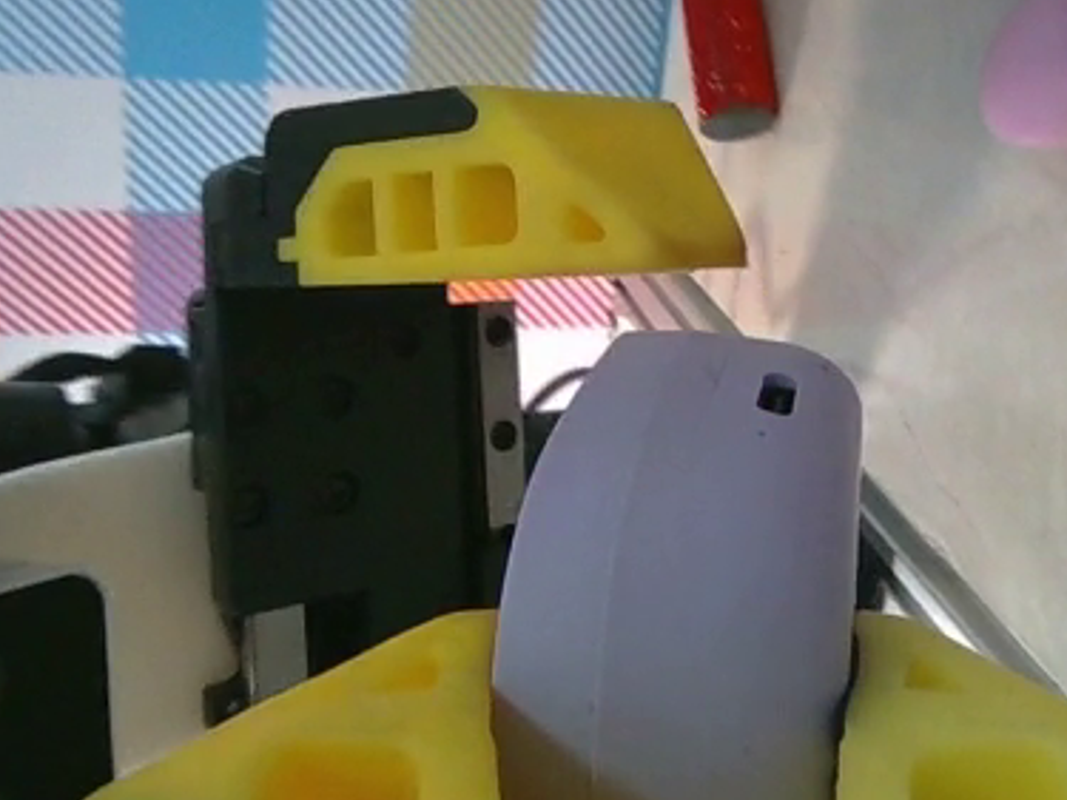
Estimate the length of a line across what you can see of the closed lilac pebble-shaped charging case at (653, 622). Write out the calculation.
Actual size ≈ 2.6 cm
Endpoints: (502, 608), (848, 642)
Apparent size = √((848 − 502)² + (642 − 608)²) = 348 px
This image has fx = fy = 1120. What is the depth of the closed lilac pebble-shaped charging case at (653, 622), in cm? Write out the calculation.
Depth = focal length × actual size / apparent size = 1120 × 2.6 / 348 = 8.4 cm
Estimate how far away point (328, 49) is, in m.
0.727
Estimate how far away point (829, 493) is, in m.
0.090
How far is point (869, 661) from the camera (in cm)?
8.2
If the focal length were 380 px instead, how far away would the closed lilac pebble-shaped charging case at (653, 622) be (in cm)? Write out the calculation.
Depth = focal length × actual size / apparent size = 380 × 2.6 / 348 = 2.8 cm
